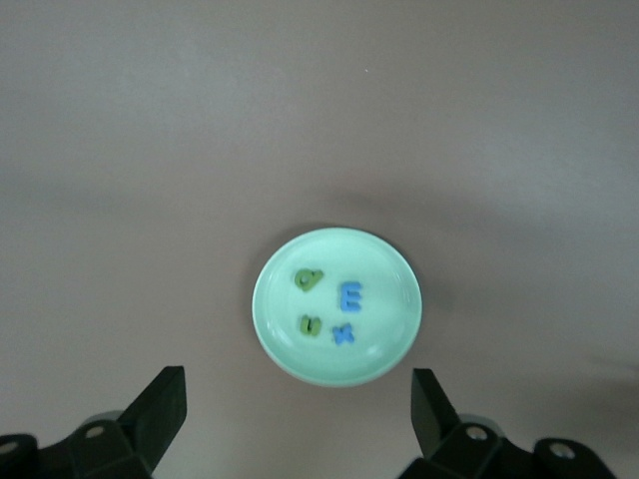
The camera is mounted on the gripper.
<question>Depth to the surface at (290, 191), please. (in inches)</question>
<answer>17.7 in.</answer>
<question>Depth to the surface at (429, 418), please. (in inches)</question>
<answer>4.9 in.</answer>
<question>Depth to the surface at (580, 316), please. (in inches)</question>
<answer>19.4 in.</answer>
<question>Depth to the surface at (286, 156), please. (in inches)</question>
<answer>17.4 in.</answer>
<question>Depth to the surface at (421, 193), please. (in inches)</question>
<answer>17.8 in.</answer>
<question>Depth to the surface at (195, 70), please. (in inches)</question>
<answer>16.4 in.</answer>
